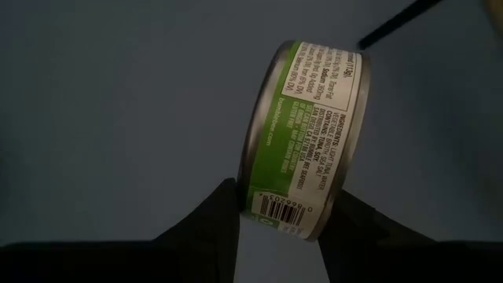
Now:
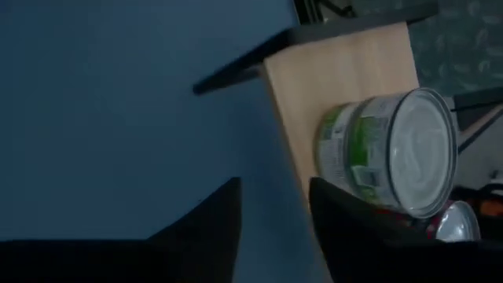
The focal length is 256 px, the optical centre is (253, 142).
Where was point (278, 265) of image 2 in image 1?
[480, 209]
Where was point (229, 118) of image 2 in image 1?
[400, 63]
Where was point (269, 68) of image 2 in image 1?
out of view
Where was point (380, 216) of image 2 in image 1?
on the gripper
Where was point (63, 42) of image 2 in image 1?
[257, 31]
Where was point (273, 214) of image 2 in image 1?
[464, 155]
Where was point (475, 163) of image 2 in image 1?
out of view
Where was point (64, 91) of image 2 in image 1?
[265, 70]
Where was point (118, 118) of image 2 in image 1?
hidden
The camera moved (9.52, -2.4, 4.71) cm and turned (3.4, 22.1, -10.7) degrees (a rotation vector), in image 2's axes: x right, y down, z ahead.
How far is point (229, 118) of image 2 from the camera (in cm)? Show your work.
In image 1: (400, 63)
Lens distortion: small
Without the rotation = (400, 63) rotated by (-3.4, -22.1, 10.7) degrees = (296, 105)
Shift in x = 296 - 229 = 67 px
Pixels from centre = 296 - 253 = 43 px
Depth = (focal length · move right - pixels from centre · move ahead) / shift = (256 · 9.52 - 43 · 4.71) / 67 = (2437.12 - 202.53) / 67 = 2234.59 / 67 = 33.4 cm
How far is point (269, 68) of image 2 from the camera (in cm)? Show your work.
In image 1: out of view, so can't triangulate
Depth ≈ 17.9 cm
